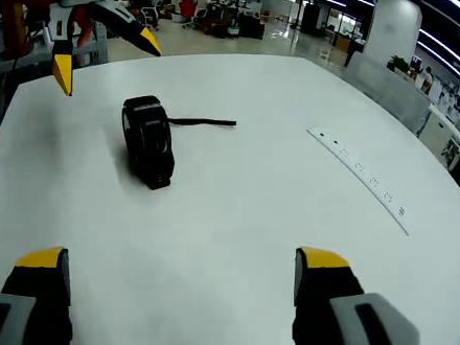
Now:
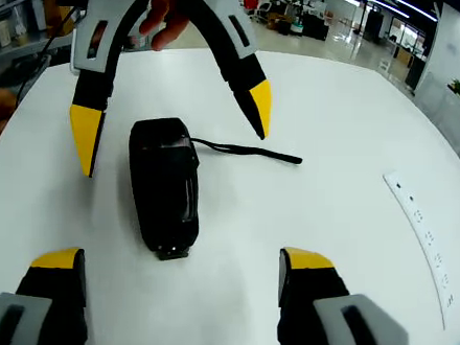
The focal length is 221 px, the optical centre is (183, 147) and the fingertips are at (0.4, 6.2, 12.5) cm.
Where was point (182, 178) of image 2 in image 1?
[161, 121]
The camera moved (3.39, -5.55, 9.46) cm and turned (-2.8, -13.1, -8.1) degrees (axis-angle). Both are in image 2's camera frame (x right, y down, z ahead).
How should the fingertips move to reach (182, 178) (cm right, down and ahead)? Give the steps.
Match in image 1: (161, 121)
Lens distortion: small
With the camera's turn undone = (161, 121) rotated by (2.8, 13.1, 8.1) degrees = (216, 111)
Parallax in y = 111 - 178 = -67 px
Pixels from centre = 111 - 147 = -36 px
Depth = (focal length · move down - pixels from centre · move ahead) / parallax = (221 · (-5.55) - (-36) · 9.46) / (-67) = (-1226.55 - (-340.56)) / (-67) = -885.99 / (-67) = 13.2 cm
Right of the camera = (x - centre x) · depth / focal length = (182 - 183) · 13.2 / 221 = -0.1 cm
Down from the camera = (y - centre y) · depth / focal length = (178 - 147) · 13.2 / 221 = 1.9 cm
From the fingertips = (right, down, depth) - fingertips = (-0.1, 1.9, 13.2) - (0.4, 6.2, 12.5) = (-0.5, -4.3, 0.7) cm
Between the fingers? no
